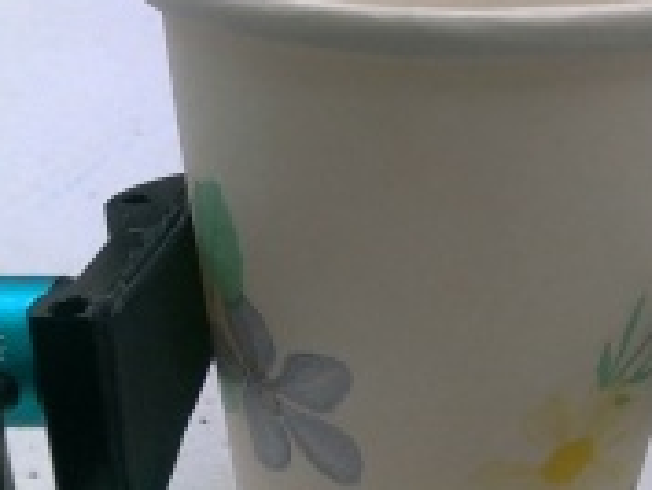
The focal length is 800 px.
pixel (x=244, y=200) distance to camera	0.076m
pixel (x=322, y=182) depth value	0.070m
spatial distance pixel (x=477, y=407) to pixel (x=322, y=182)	0.027m
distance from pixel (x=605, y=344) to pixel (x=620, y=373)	0.006m
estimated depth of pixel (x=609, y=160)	0.066m
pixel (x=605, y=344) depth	0.077m
